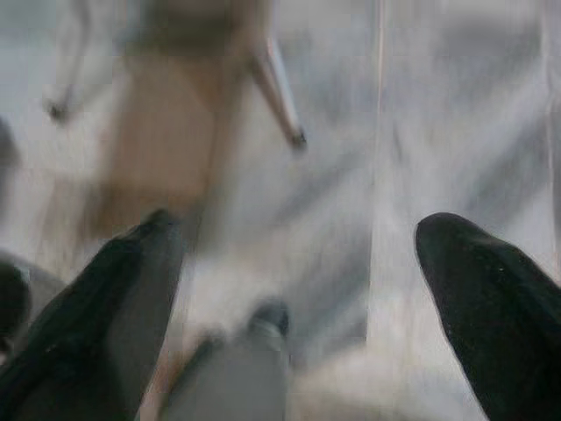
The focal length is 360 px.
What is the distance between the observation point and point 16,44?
814 millimetres

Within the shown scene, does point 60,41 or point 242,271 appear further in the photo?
point 60,41

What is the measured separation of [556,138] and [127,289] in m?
0.826

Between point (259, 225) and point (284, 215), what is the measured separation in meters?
0.051

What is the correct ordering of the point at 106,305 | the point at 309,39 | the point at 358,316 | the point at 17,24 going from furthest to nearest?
the point at 17,24
the point at 309,39
the point at 358,316
the point at 106,305

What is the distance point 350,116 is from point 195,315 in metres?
0.477

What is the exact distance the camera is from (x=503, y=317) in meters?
0.065

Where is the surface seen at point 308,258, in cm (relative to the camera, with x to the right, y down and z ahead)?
(5.2, 9.4, 64.3)

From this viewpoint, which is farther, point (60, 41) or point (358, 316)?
point (60, 41)

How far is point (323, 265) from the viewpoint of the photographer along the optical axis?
639 millimetres

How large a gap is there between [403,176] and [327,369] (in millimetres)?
374

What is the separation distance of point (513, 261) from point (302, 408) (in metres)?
0.623

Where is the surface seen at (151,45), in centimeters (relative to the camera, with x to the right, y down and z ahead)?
(-29.6, -37.1, 80.5)

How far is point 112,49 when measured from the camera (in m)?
0.800

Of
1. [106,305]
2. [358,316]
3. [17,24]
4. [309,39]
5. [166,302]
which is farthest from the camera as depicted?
[17,24]

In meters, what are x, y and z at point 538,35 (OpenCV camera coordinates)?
(0.524, -0.347, 0.711)

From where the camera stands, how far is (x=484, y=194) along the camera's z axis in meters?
0.650

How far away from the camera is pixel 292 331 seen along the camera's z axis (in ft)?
2.030

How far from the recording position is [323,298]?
62.7 centimetres

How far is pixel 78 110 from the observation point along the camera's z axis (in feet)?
2.456

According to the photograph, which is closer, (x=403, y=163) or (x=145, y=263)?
(x=145, y=263)

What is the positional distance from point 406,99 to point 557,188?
31.9 cm

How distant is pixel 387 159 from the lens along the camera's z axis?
0.672m
